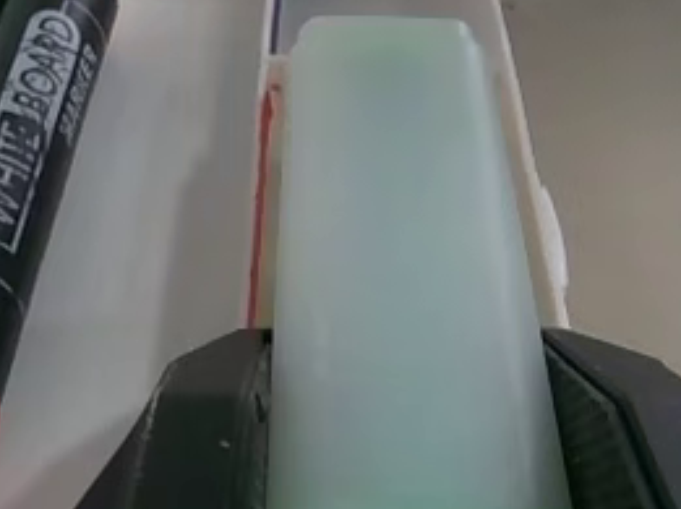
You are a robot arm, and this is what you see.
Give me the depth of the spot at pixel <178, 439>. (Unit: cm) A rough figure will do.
Somewhere near 8 centimetres.
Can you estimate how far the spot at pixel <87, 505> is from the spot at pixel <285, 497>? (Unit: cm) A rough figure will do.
About 2 centimetres, straight-line.
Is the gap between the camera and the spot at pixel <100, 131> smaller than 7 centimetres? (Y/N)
N
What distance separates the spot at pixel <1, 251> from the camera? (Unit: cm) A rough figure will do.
Maybe 13 centimetres.
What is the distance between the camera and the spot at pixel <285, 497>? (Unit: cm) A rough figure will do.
8 centimetres from the camera.
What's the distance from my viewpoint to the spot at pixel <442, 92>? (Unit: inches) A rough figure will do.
Close to 5 inches.
